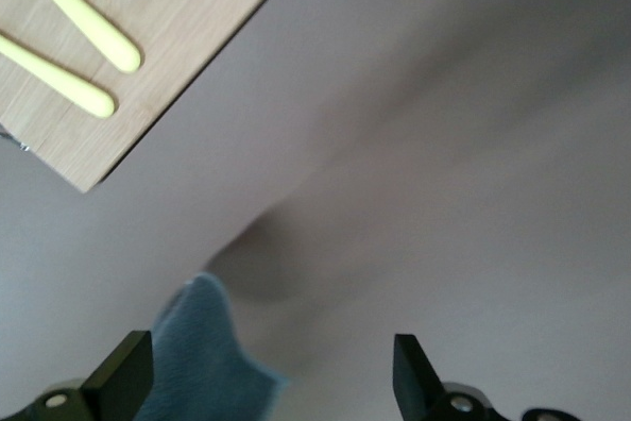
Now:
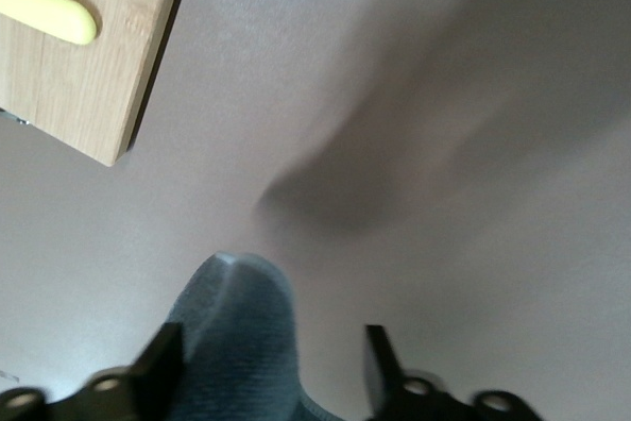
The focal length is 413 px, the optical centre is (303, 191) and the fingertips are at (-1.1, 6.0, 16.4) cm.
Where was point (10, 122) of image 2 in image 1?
[11, 146]
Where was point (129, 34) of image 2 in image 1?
[134, 118]
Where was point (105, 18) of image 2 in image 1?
[121, 106]
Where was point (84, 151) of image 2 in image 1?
[68, 178]
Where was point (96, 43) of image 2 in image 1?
[109, 117]
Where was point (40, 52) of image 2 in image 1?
[64, 111]
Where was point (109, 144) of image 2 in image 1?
[91, 178]
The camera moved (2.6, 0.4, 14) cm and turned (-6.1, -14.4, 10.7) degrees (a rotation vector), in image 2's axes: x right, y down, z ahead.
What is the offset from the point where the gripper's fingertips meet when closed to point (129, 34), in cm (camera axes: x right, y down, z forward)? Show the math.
Match in image 1: (134, 118)
Lens distortion: small
With the camera's turn undone = (134, 118) rotated by (6.1, 14.4, -10.7) degrees = (230, 101)
Parallax in x = 230 - 129 = 101 px
Pixels from centre = 230 - 303 = -73 px
Depth = (focal length · move right - pixels from centre · move ahead) / parallax = (413 · 2.6 - (-73) · 14) / 101 = (1073.8 - (-1022)) / 101 = 2095.8 / 101 = 20.8 cm
Right of the camera ≈ -8.8 cm
Down from the camera ≈ -8.0 cm
Offset = (right, down, depth) - fingertips = (-8.8, -8.0, 20.8) - (-1.1, 6.0, 16.4) = (-7.7, -14.0, 4.4) cm
Is that point where the fingertips would close? no
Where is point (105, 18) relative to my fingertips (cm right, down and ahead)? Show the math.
Match in image 1: (121, 106)
Lens distortion: small
With the camera's turn undone = (121, 106) rotated by (6.1, 14.4, -10.7) degrees = (216, 92)
Parallax in x = 216 - 105 = 111 px
Pixels from centre = 216 - 303 = -87 px
Depth = (focal length · move right - pixels from centre · move ahead) / parallax = (413 · 2.6 - (-87) · 14) / 111 = (1073.8 - (-1218)) / 111 = 2291.8 / 111 = 20.6 cm
Right of the camera ≈ -10.0 cm
Down from the camera ≈ -8.8 cm
Offset = (right, down, depth) - fingertips = (-10.0, -8.8, 20.6) - (-1.1, 6.0, 16.4) = (-8.9, -14.8, 4.2) cm
Is that point where the fingertips would close? no
